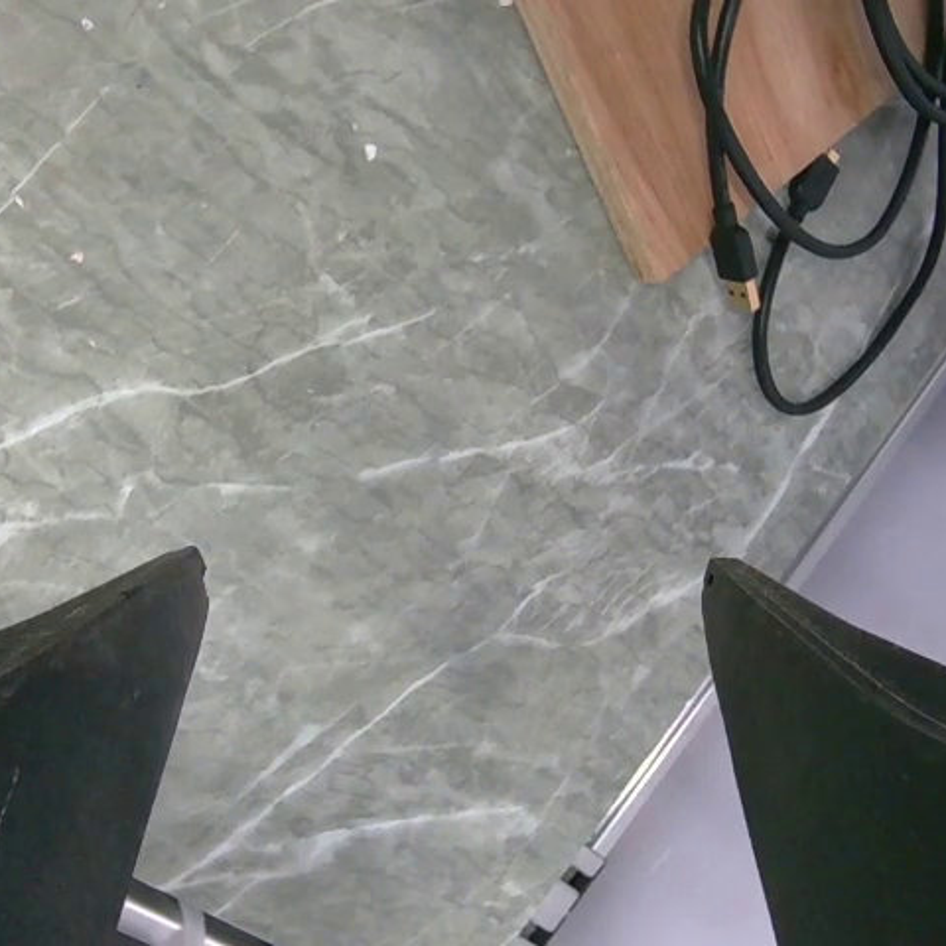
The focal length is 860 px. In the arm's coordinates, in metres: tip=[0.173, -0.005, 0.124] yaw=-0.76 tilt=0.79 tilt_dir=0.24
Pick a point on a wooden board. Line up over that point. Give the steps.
Wooden board: pixel (657, 119)
Going straight down, the gripper lands at: (263, 447)
Gap right in the image ≈ 0.135 m
Gap up in the image ≈ 0.101 m
Image right, in the arm's axes = (cos(yaw), sin(yaw)) = (cos(-0.76), sin(-0.76)) = (0.725, -0.689)
Image up, in the arm's axes = (-sin(yaw), cos(yaw)) = (0.689, 0.725)
Move = gap right * image right + gap up * image up = 0.135 * (0.725, -0.689) + 0.101 * (0.689, 0.725) = (0.167, -0.020) m
New position = tip + move = (0.173, -0.005) + (0.167, -0.020) = (0.340, -0.025) m
Distance to move = sqrt(0.167^2 + (-0.020)^2) = 0.168 m
Lined up before the move (within 0.02 m)? 0.168 >= 0.02, so no
